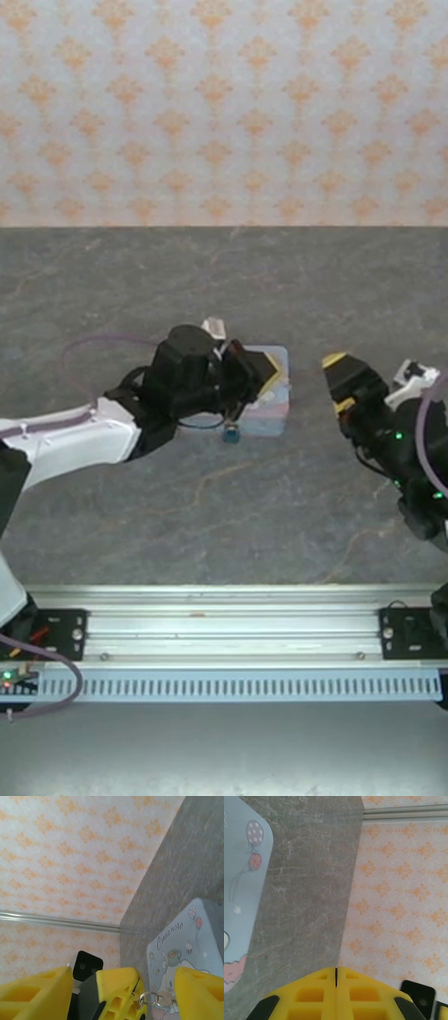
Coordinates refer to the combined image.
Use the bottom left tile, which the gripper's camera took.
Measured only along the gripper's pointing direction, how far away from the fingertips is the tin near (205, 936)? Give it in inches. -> About 3.8 inches
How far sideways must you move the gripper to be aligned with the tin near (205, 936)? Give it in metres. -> Right 0.090 metres
